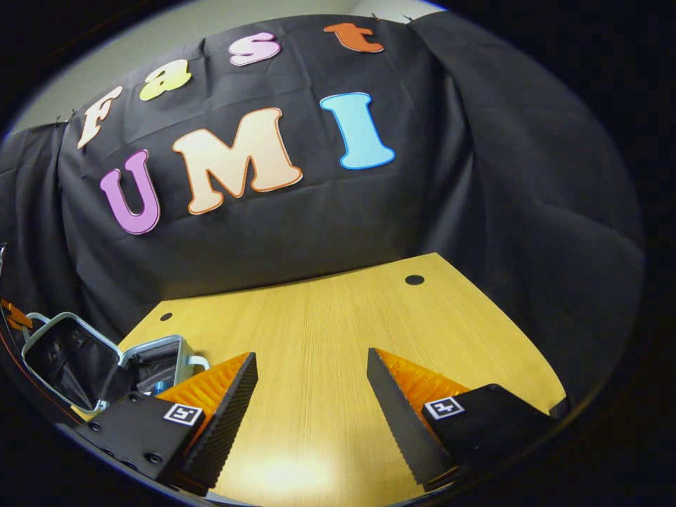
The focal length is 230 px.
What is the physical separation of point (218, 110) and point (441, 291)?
0.937m

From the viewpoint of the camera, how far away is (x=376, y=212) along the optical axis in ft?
2.305

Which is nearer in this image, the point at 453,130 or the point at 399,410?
the point at 399,410

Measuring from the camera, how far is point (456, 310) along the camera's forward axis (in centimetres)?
48.7

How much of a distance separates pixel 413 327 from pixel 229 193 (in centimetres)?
66.9

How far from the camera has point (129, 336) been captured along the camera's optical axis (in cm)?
52.2

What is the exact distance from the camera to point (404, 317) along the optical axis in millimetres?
507

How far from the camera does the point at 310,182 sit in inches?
25.19

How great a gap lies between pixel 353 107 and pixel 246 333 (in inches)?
32.73

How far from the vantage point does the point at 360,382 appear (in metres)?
0.351

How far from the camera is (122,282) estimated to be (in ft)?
2.070

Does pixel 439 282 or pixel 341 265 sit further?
pixel 341 265

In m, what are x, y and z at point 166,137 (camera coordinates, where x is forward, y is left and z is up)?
(0.489, 0.558, 0.464)

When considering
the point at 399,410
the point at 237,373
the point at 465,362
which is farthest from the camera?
the point at 465,362

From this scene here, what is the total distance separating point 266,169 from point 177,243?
0.426 m

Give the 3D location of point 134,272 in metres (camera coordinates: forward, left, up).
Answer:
(0.630, 0.826, -0.079)

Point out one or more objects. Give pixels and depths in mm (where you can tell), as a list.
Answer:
- suitcase (104, 355)
- desk (317, 331): 514 mm

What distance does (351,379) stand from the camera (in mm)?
361
